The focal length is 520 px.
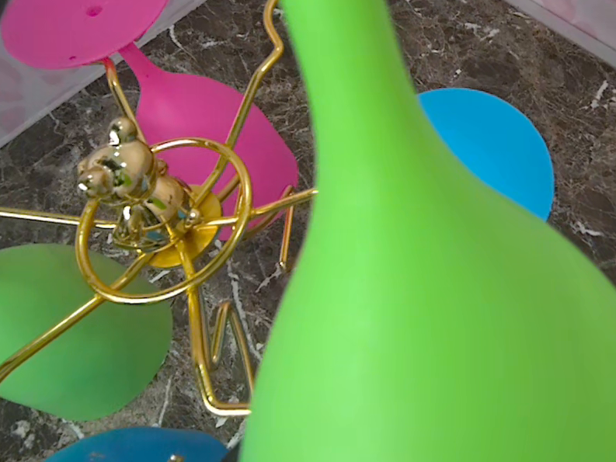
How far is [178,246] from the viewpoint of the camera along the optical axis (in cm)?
23.3

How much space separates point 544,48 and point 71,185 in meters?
0.541

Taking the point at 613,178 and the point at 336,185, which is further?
the point at 613,178

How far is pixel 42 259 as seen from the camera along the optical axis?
13.02 inches

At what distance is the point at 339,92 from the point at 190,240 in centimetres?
19.5

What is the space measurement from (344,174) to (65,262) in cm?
31.1

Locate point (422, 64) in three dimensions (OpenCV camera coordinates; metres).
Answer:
(0.130, -0.181, 0.586)

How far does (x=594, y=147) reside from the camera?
1.563ft

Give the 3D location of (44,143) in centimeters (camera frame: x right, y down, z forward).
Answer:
(-28.1, -10.0, 70.7)

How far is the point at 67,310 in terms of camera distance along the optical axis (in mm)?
327

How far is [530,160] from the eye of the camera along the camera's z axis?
6.90 inches

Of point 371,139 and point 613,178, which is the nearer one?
point 371,139

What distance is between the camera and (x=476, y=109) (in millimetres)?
190

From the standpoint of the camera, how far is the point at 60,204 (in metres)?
0.661

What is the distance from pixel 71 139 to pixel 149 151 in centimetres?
53.7

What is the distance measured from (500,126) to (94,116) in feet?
1.994

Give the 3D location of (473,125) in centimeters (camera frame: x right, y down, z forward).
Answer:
(6.2, -3.7, 18.8)

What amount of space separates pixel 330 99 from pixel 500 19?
0.618 metres

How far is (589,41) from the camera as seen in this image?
52.6cm

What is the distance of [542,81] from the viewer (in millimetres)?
526
